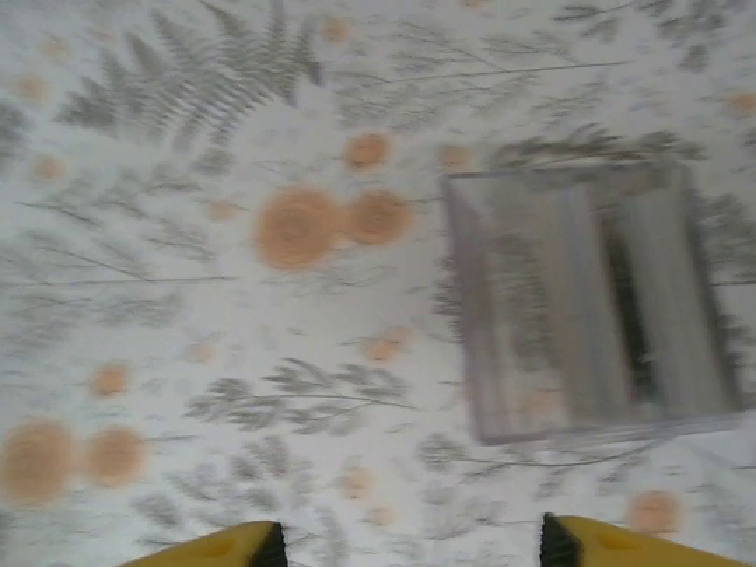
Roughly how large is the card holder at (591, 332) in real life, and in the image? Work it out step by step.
Actual span ≈ 13.3 cm
Opposite edges: (576, 166), (609, 437)
Span in the image = √((609 − 576)² + (437 − 166)²) = 273 px
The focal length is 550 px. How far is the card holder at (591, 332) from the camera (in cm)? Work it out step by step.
Depth = focal length × actual span ÷ span in the image = 550 × 13.3 ÷ 273 = 26.8 cm
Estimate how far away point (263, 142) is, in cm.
29.5
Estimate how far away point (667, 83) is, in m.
0.278
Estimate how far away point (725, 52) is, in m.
0.279
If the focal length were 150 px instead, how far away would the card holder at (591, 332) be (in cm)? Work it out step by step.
Depth = focal length × actual span ÷ span in the image = 150 × 13.3 ÷ 273 = 7.3 cm
